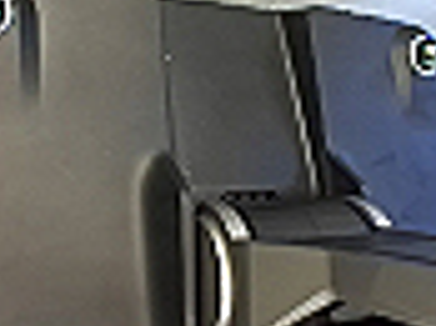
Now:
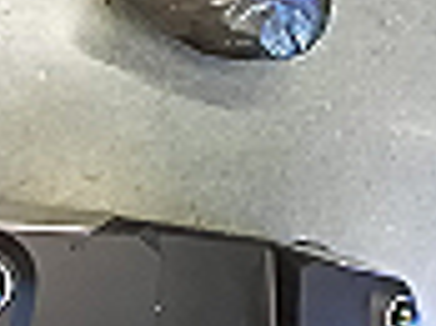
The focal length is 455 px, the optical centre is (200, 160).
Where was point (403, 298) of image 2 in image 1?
[424, 37]
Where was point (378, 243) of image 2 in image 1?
hidden
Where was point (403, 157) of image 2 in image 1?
out of view
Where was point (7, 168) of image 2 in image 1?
out of view
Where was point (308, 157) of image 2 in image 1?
out of view
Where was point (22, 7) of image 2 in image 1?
out of view
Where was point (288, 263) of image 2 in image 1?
[295, 13]
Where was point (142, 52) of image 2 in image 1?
out of view
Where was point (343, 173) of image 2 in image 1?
out of view
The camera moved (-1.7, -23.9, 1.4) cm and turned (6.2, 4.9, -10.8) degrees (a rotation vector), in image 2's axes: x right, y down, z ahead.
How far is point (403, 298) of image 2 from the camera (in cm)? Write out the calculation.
In image 1: (424, 37)
Lens distortion: small
Corrected for the turn = (424, 37) rotated by (-6.2, -4.9, 10.8) degrees = (388, 130)
Disparity in y = 130 − 298 = -168 px
Pixels from centre = 130 − 160 = -30 px
Depth = (focal length × move down − pixels from centre × move ahead) / disparity = (455 × (-23.9) − (-30) × 1.4) / (-168) = (-10874.5 − (-42)) / (-168) = -10832.5 / (-168) = 64.5 cm
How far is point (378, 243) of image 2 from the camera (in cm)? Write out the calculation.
In image 1: hidden, so can't triangulate
Depth by eye ≈ 105.2 cm
